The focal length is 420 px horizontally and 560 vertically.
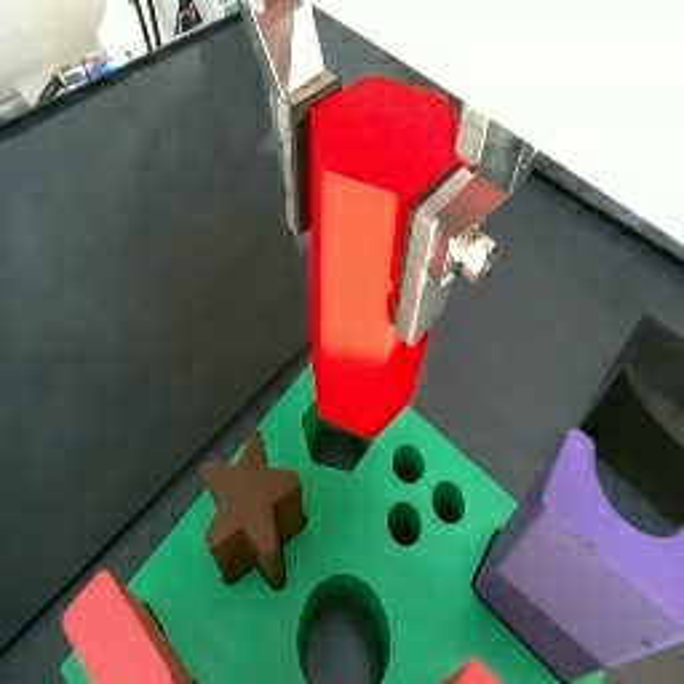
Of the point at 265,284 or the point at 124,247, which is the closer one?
the point at 124,247

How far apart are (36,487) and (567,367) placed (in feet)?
1.418

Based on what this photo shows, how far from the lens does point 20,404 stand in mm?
271

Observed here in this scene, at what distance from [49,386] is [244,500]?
16.2cm

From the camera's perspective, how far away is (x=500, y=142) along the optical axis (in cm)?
9.5

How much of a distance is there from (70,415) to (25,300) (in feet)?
0.209

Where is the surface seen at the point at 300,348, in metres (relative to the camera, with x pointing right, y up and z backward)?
(-0.030, -0.002, -0.379)

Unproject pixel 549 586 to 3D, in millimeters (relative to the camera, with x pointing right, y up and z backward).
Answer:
(99, -84, -192)

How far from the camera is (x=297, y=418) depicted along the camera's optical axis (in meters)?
0.300

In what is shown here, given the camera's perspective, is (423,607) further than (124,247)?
No

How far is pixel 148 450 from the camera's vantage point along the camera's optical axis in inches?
12.33

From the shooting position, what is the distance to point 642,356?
368 millimetres

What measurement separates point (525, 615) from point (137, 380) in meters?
0.276

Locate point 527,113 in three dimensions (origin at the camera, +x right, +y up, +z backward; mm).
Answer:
(33, 30, -71)

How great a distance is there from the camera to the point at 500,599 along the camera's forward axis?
0.750 ft

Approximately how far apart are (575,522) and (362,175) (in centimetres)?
13.4

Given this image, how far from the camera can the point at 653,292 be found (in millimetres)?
428

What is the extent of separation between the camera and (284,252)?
0.369 m

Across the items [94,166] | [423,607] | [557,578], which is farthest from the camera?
[94,166]

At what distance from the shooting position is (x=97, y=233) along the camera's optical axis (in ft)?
0.961

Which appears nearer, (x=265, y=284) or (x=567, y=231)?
(x=265, y=284)

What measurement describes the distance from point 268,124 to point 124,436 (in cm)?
22.3

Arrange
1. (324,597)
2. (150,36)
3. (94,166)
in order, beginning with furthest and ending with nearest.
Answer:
(150,36) > (94,166) > (324,597)
